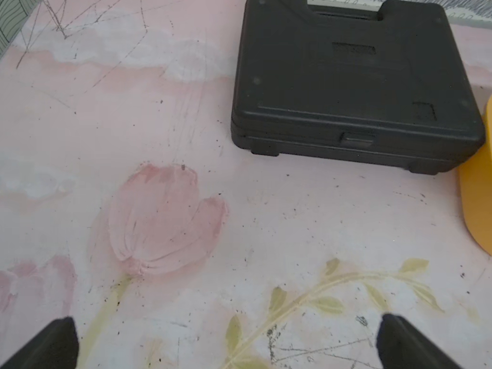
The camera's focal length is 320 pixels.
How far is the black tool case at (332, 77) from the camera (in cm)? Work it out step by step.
Actual span ≈ 22.4 cm
Edge pixels: (237, 67), (472, 93)
Apparent span = √((472 - 237)² + (93 - 67)²) = 236 px
Distance from the camera = focal length · actual span / apparent span = 320 · 22.4 / 236 = 30.4 cm
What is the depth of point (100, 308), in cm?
26.4
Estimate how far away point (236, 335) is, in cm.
25.7
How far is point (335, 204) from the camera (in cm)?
31.4
